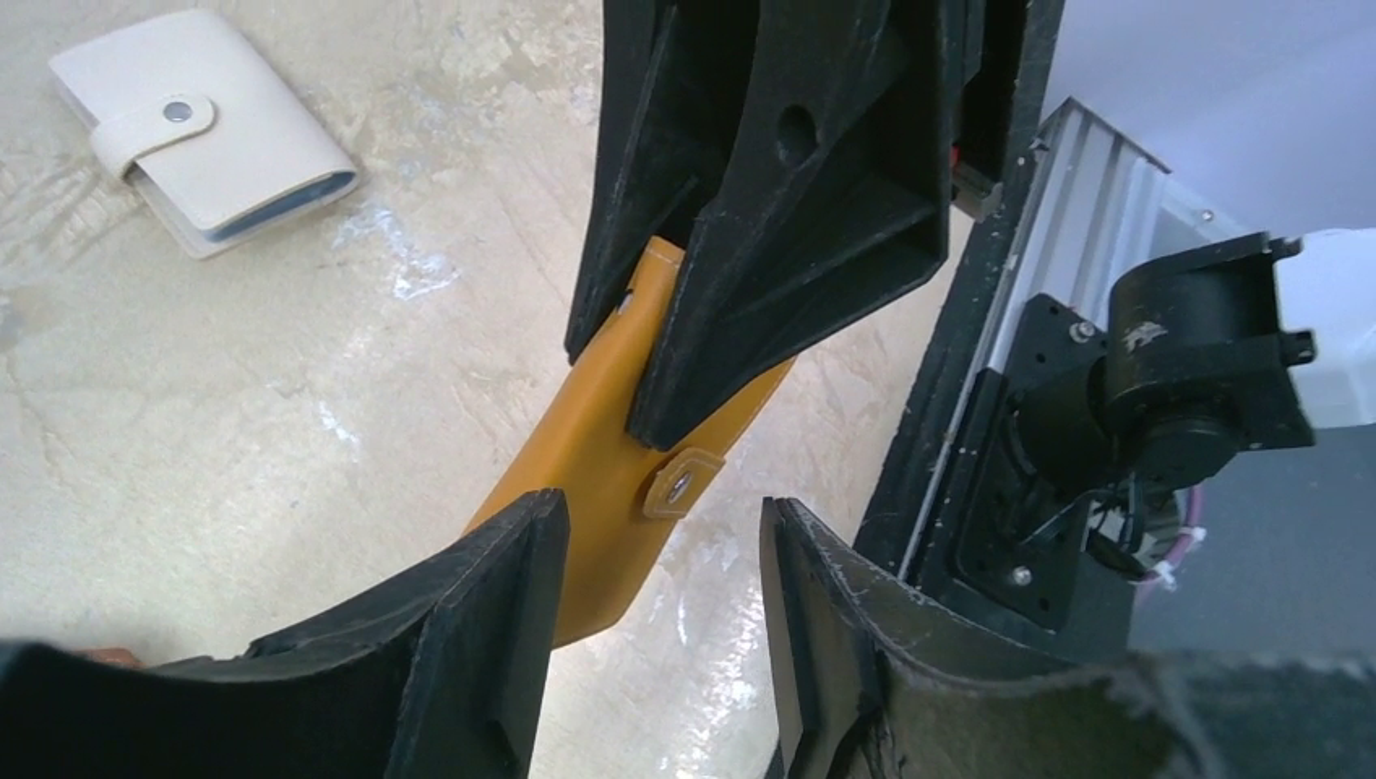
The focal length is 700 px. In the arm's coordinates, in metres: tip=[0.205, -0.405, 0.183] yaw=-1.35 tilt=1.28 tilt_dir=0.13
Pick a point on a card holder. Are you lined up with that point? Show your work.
Card holder: at (593, 471)
Where the gripper would land, going straight down: (628, 543)
Error right in the picture ≈ -0.014 m
Error up in the picture ≈ 0.009 m
Picture right, in the arm's axes = (cos(yaw), sin(yaw)) = (cos(-1.35), sin(-1.35)) = (0.219, -0.976)
Picture up, in the arm's axes = (-sin(yaw), cos(yaw)) = (0.976, 0.219)
Move = error right × picture right + error up × picture up = -0.014 × (0.219, -0.976) + 0.009 × (0.976, 0.219) = (0.006, 0.016) m
New position = tip + move = (0.205, -0.405) + (0.006, 0.016) = (0.211, -0.389) m
Distance to move = √(0.006² + 0.016²) = 0.017 m
Lined up (within 0.02 m)? 0.017 < 0.02, so yes
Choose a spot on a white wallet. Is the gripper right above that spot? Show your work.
White wallet: at (202, 132)
Where the gripper would land, going straight down: (628, 543)
Error right in the picture ≈ -0.173 m
Error up in the picture ≈ 0.184 m
Picture right, in the arm's axes = (cos(yaw), sin(yaw)) = (cos(-1.35), sin(-1.35)) = (0.219, -0.976)
Picture up, in the arm's axes = (-sin(yaw), cos(yaw)) = (0.976, 0.219)
Move = error right × picture right + error up × picture up = -0.173 × (0.219, -0.976) + 0.184 × (0.976, 0.219) = (0.142, 0.209) m
New position = tip + move = (0.205, -0.405) + (0.142, 0.209) = (0.347, -0.196) m
Distance to move = √(0.142² + 0.209²) = 0.253 m
Lined up (within 0.02 m)? 0.253 ≥ 0.02, so no
